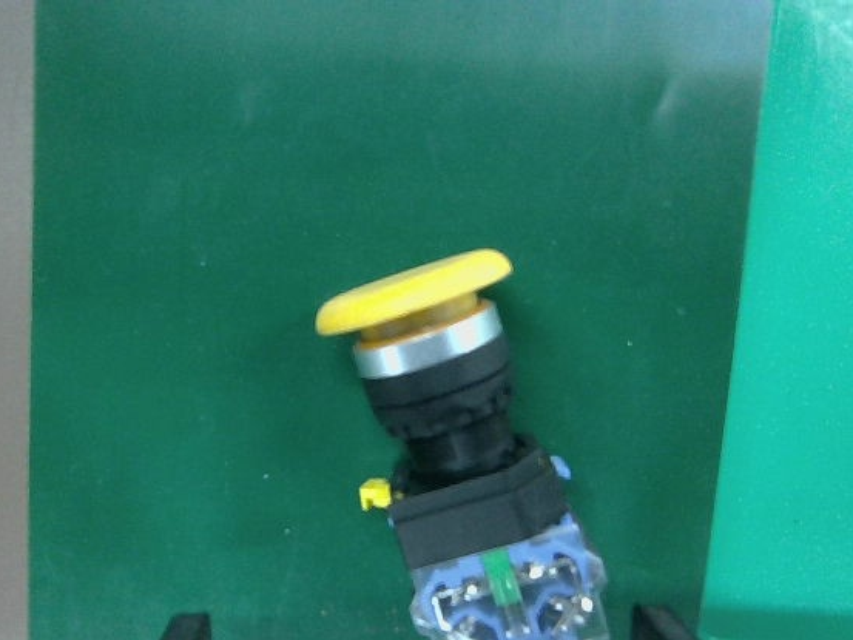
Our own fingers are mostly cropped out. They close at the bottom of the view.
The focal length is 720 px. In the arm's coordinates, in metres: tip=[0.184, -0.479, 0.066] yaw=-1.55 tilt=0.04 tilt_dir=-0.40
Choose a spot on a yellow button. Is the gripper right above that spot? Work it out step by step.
Yellow button: at (441, 281)
Spot straight below the gripper: (416, 628)
Gap right in the image ≈ 0.005 m
Gap up in the image ≈ 0.076 m
Image right, in the arm's axes = (cos(yaw), sin(yaw)) = (cos(-1.55), sin(-1.55)) = (0.021, -1.000)
Image up, in the arm's axes = (-sin(yaw), cos(yaw)) = (1.000, 0.021)
Move = gap right × image right + gap up × image up = 0.005 × (0.021, -1.000) + 0.076 × (1.000, 0.021) = (0.076, -0.003) m
Target = tip + move = (0.184, -0.479) + (0.076, -0.003) = (0.260, -0.482) m
Length of the move = √(0.076² + (-0.003)²) = 0.076 m
Lined up (within 0.02 m)? 0.076 ≥ 0.02, so no
